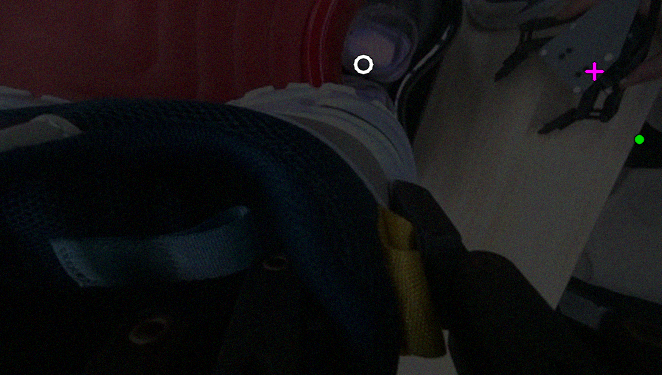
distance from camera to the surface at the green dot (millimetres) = 518
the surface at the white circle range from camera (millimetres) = 346
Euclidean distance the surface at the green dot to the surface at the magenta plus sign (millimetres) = 336
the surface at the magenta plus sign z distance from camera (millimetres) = 292
